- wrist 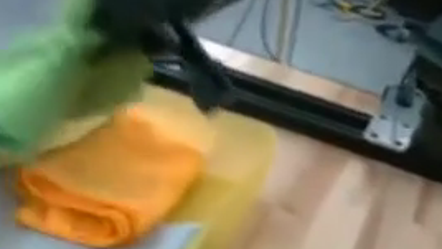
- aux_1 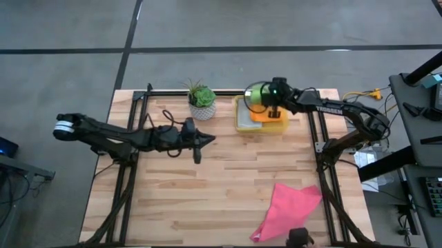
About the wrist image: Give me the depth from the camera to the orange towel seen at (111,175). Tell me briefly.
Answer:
Close to 44.1 cm.
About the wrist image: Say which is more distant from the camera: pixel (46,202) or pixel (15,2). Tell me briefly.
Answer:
That's pixel (15,2).
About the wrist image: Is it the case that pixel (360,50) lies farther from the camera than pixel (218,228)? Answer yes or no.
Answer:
Yes
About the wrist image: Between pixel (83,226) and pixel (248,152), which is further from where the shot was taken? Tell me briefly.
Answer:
My answer is pixel (248,152).
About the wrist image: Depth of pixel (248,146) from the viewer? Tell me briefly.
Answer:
Its depth is about 53.6 cm.
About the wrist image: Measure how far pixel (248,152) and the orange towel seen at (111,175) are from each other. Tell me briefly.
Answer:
About 14.8 cm.
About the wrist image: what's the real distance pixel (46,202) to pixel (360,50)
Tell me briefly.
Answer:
Around 288.6 cm, point to point.
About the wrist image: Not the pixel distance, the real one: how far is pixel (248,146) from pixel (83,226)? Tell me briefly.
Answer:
I get 19.0 cm.
